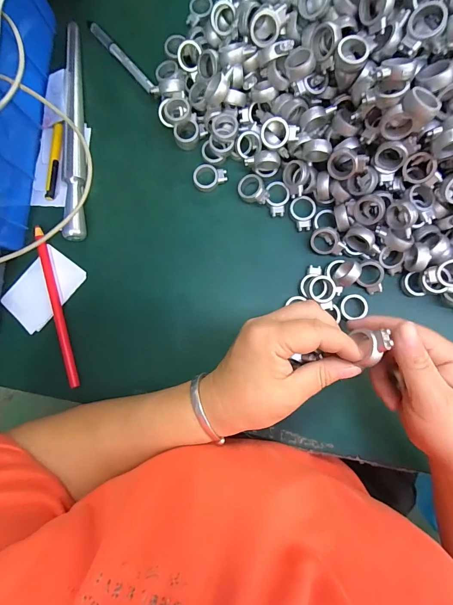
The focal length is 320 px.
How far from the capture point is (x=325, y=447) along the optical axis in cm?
31.0

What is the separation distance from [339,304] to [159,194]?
0.219 meters

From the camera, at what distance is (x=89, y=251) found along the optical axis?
0.343 meters

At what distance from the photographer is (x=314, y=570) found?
17.9 centimetres

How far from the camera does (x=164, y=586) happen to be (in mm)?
138

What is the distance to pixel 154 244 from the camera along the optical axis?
0.344 meters

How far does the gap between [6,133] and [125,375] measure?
25.5cm

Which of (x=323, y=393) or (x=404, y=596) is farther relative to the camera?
(x=323, y=393)

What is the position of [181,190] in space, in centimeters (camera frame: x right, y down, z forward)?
(-4.7, -11.8, 34.2)

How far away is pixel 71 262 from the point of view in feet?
1.115

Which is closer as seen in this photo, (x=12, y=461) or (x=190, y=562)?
(x=190, y=562)

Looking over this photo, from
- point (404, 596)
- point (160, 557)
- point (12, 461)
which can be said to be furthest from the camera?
point (12, 461)

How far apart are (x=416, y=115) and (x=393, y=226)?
0.295 feet

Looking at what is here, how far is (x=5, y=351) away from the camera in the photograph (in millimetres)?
342

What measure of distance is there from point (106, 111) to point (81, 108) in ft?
0.082

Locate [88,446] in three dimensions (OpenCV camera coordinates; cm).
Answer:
(-10.1, 10.6, 23.7)

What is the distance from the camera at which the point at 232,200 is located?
0.336m

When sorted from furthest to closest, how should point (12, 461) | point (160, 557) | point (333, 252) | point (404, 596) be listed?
point (333, 252), point (12, 461), point (404, 596), point (160, 557)

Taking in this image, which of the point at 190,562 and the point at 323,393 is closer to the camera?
the point at 190,562

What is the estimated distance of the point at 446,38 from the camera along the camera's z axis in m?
0.250

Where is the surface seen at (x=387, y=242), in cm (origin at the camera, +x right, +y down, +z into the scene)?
(14.7, -5.5, 29.6)

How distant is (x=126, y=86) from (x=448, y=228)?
1.177 ft

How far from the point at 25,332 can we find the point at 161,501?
250 mm
